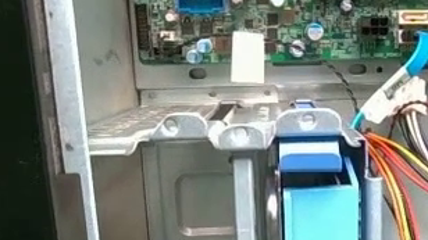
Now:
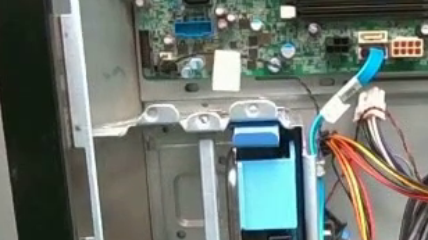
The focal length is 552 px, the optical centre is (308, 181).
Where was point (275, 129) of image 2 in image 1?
[335, 147]
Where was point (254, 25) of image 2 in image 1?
[275, 0]
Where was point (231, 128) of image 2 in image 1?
[276, 144]
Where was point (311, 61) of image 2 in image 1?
[341, 45]
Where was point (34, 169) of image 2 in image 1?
[8, 206]
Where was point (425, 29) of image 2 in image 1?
out of view
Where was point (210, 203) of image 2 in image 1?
out of view
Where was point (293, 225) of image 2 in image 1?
out of view
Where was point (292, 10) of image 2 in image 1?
out of view
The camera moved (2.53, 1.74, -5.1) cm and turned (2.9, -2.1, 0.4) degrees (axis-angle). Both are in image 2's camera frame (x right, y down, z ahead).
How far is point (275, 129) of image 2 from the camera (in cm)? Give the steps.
In image 1: (335, 147)
Lens distortion: small
With the camera's turn undone = (335, 147) rotated by (-2.9, 2.1, -0.4) degrees = (355, 175)
Disparity in x = 355 - 275 = 80 px
Pixels from centre = 355 - 308 = 47 px
Depth = (focal length * move right - pixels from centre * move ahead) / disparity = (552 * 2.53 - 47 * (-5.1)) / 80 = (1396.56 - (-239.7)) / 80 = 1636.26 / 80 = 20.5 cm
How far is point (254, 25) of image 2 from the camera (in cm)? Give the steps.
In image 1: (275, 0)
Lens distortion: small
With the camera's turn undone = (275, 0) rotated by (-2.9, 2.1, -0.4) degrees = (294, 31)
Disparity in x = 294 - 254 = 40 px
Pixels from centre = 294 - 308 = -14 px
Depth = (focal length * move right - pixels from centre * move ahead) / disparity = (552 * 2.53 - (-14) * (-5.1)) / 40 = (1396.56 - 71.4) / 40 = 1325.16 / 40 = 33.1 cm
